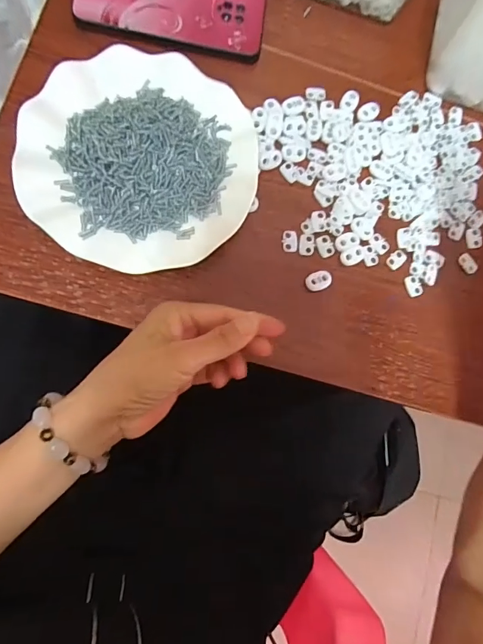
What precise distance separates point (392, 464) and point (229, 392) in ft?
1.879

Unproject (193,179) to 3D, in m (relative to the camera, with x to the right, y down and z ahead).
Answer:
(-0.040, -0.118, 0.352)

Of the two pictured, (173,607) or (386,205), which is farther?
(386,205)

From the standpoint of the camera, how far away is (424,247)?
38.5 cm

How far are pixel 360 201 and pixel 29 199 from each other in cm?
27.2

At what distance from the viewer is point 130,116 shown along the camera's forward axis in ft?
1.140

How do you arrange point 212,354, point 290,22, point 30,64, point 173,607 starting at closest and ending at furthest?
point 212,354, point 173,607, point 30,64, point 290,22

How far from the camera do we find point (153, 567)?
0.340m

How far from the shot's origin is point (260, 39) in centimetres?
39.3

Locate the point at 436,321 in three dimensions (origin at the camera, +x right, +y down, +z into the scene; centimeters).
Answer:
(17.6, 0.0, 37.9)

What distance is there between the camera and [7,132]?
1.135 ft

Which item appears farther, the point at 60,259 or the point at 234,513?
the point at 234,513

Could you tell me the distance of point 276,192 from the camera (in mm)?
377

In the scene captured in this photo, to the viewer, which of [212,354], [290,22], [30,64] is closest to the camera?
[212,354]

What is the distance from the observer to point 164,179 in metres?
0.349

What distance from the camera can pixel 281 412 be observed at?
43.5cm

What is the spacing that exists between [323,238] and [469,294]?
0.145 meters

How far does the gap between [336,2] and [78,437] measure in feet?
1.500

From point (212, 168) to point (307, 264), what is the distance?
0.113 m

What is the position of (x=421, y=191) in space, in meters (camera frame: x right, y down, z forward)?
(0.168, -0.121, 0.393)

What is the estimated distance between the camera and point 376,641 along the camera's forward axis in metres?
0.356

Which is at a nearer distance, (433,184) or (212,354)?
(212,354)

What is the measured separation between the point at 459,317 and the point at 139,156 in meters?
0.315
